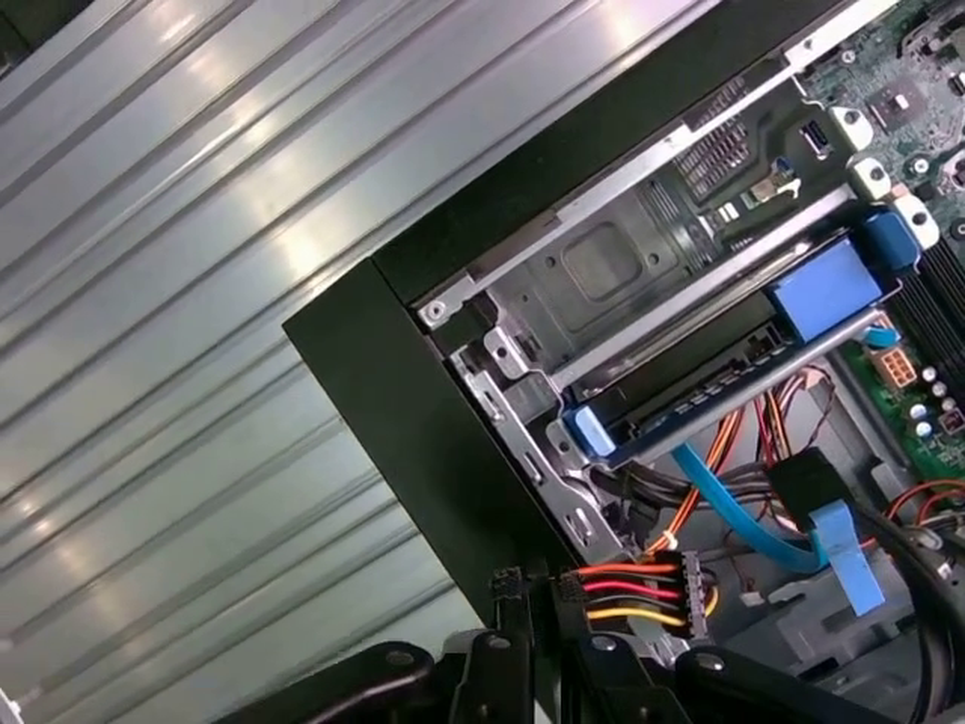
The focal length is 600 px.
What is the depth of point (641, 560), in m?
0.181
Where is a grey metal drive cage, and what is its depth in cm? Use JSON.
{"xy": [603, 270], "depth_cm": 34.0}
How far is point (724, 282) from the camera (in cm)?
19.1
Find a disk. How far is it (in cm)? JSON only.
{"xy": [709, 379], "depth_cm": 19.2}
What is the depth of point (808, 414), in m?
0.328
